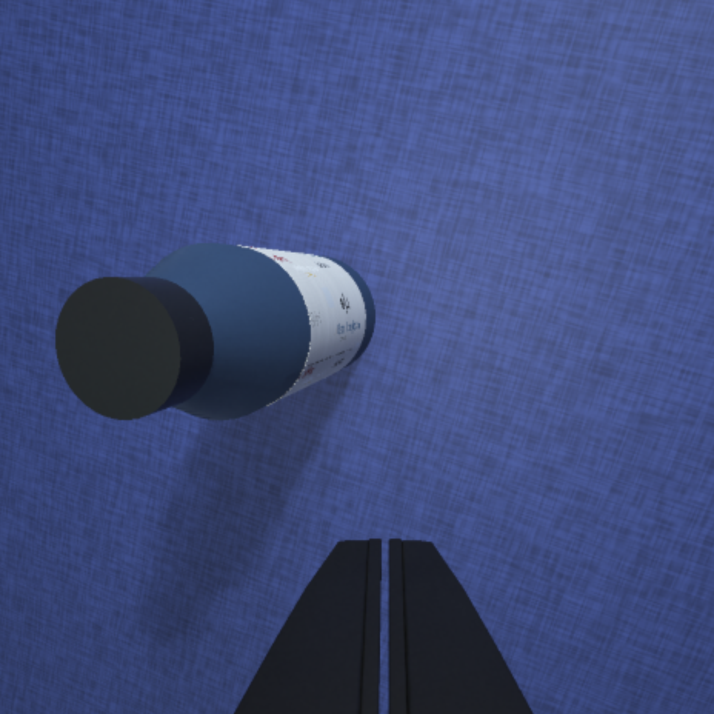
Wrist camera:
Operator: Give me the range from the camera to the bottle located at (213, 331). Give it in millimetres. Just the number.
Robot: 132
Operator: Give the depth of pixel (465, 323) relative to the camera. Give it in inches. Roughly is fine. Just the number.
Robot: 9
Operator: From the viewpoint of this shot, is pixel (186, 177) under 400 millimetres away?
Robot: yes
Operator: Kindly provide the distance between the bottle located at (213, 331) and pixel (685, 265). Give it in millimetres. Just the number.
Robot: 165
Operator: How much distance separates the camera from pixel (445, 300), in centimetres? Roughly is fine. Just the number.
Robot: 22
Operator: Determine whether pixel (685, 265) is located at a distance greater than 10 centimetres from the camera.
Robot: yes
